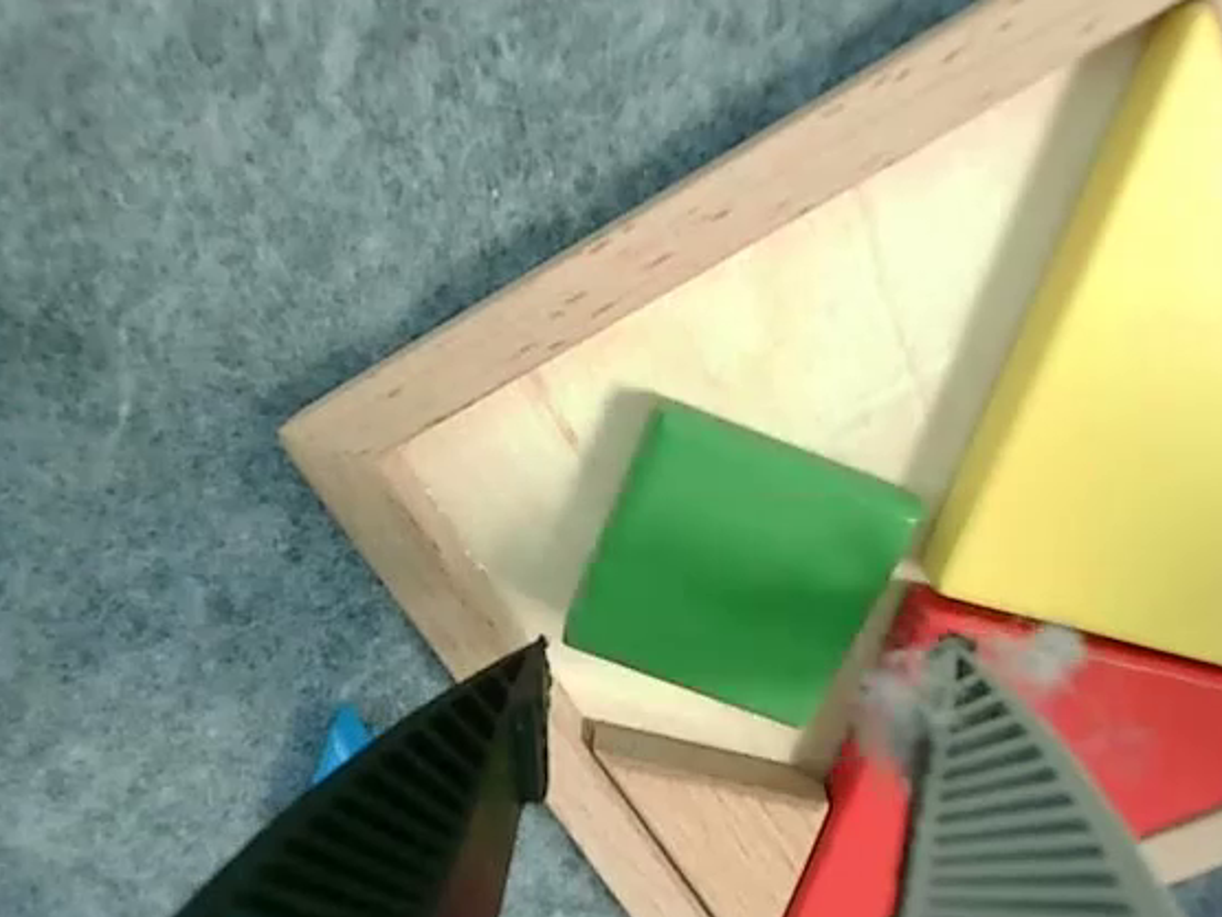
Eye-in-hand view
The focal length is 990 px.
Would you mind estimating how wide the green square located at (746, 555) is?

About 4 cm.

